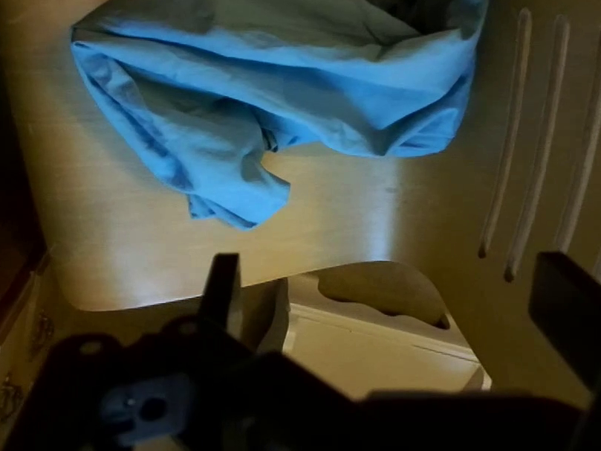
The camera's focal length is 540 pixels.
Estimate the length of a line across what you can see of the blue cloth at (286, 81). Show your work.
Physical size ≈ 30.6 cm
Edge pixels: (85, 81), (471, 81)
Size in pixels = 471 − 85 = 386 px
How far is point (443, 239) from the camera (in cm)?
54.4
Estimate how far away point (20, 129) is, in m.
0.53
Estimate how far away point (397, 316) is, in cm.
111.4
